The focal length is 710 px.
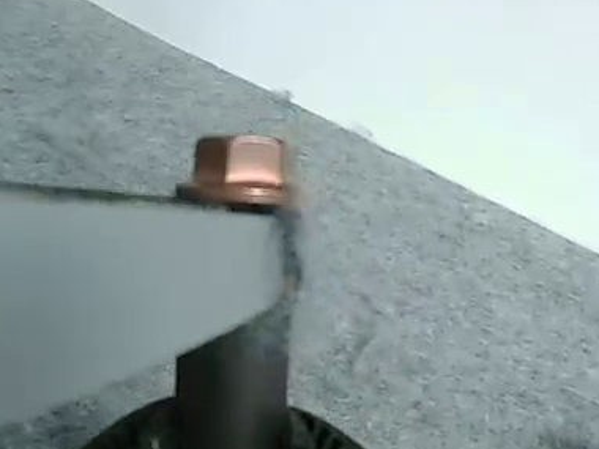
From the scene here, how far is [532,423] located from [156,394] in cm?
15.9

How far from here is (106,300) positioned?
7.3cm

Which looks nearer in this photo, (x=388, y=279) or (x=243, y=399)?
(x=243, y=399)

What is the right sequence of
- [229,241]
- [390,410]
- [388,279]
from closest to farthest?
[229,241]
[390,410]
[388,279]

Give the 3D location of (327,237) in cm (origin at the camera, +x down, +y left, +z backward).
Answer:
(0.7, -1.5, -37.6)

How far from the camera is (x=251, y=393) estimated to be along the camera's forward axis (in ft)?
0.36

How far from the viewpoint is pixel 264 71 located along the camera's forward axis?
50.6 centimetres

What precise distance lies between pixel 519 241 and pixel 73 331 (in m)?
0.39

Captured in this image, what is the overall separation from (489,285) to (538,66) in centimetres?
13.4

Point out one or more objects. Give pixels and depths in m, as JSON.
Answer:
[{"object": "sleeve", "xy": [230, 393], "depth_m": 0.110}]

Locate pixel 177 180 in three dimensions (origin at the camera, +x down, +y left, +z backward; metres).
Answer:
(-0.024, 0.066, -0.383)

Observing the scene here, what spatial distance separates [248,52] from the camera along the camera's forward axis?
50.6cm

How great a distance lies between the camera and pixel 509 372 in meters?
0.33

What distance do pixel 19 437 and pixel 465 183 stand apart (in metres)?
0.33

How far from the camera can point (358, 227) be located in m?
0.39

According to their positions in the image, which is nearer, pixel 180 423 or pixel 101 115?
pixel 180 423

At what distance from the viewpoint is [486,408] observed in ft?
0.99

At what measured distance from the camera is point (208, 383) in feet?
0.36
